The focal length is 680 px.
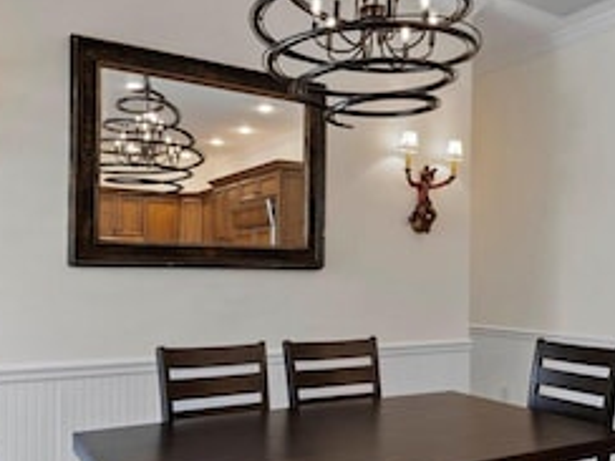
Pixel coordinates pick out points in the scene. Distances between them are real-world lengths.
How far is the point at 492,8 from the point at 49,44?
2.65m

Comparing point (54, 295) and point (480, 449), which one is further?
point (54, 295)

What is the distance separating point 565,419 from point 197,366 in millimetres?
1352

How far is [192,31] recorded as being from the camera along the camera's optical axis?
11.3 feet

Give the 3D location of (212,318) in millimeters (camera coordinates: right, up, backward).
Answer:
(-453, -447, -3407)

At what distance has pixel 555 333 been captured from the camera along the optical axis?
4.56 metres

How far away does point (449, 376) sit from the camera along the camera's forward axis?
4136mm

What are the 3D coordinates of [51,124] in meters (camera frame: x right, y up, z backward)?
(-1.09, 0.45, -3.09)

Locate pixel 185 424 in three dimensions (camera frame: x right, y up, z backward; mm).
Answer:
(-406, -668, -2329)

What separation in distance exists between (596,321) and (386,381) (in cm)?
151

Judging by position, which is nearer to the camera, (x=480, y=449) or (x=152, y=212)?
(x=480, y=449)

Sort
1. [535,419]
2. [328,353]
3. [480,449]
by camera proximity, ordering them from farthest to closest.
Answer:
1. [328,353]
2. [535,419]
3. [480,449]

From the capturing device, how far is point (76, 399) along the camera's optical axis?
305cm

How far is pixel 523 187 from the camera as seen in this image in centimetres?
494

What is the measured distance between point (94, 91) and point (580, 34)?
3156mm

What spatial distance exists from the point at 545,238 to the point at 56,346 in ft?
10.7

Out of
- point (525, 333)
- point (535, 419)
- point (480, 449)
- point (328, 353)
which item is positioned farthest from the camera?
point (525, 333)

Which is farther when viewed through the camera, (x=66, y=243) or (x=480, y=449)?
(x=66, y=243)

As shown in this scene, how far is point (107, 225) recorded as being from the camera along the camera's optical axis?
3.15m

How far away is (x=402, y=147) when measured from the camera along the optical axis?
401cm

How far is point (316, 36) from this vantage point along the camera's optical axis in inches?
77.1

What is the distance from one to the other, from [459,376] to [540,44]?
2.41 meters

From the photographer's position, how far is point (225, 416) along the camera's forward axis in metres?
2.44
